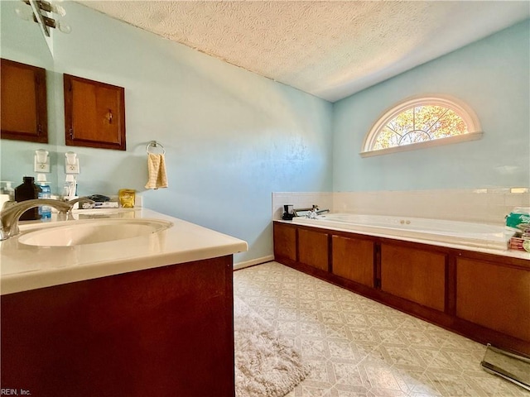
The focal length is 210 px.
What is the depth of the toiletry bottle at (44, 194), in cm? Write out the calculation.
Edges: (42, 173), (46, 220)
Real span ≈ 28.6 cm
Span in pixels = √((46 − 42)² + (220 − 173)²) = 47 px
Distance from the camera = focal length × real span ÷ span in pixels = 210 × 28.6 ÷ 47 = 127.8 cm
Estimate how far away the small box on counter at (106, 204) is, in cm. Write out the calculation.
Edges: (94, 205), (118, 204)
Real span ≈ 19.6 cm
Span in pixels = √((118 − 94)² + (205 − 204)²) = 24 px
Distance from the camera = focal length × real span ÷ span in pixels = 210 × 19.6 ÷ 24 = 171.5 cm
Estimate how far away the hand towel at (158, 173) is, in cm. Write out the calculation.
Edges: (156, 153), (156, 189)
Real span ≈ 34.9 cm
Span in pixels = 189 − 153 = 36 px
Distance from the camera = focal length × real span ÷ span in pixels = 210 × 34.9 ÷ 36 = 203.6 cm
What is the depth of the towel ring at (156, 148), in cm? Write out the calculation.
Edges: (145, 148), (164, 148)
Real span ≈ 19.0 cm
Span in pixels = 164 − 145 = 19 px
Distance from the camera = focal length × real span ÷ span in pixels = 210 × 19.0 ÷ 19 = 210.0 cm
